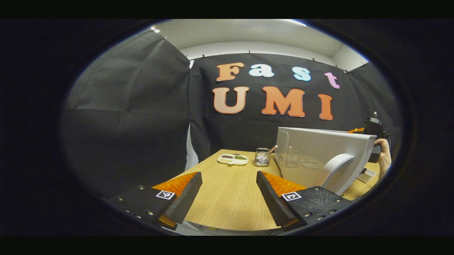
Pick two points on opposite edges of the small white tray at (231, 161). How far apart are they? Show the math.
Actual size ≈ 16.9 cm
Opposite edges: (217, 158), (248, 160)
Size in the image = √((248 - 217)² + (160 - 158)²) = 31 px
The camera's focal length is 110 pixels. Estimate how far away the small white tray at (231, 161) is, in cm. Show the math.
Distance = focal length × actual size / size in the image = 110 × 16.9 / 31 = 60.0 cm
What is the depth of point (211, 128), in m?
1.036
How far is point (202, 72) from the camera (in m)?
1.089
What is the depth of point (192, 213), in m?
0.191
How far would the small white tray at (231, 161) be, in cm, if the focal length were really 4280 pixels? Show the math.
Distance = focal length × actual size / size in the image = 4280 × 16.9 / 31 = 2333.3 cm
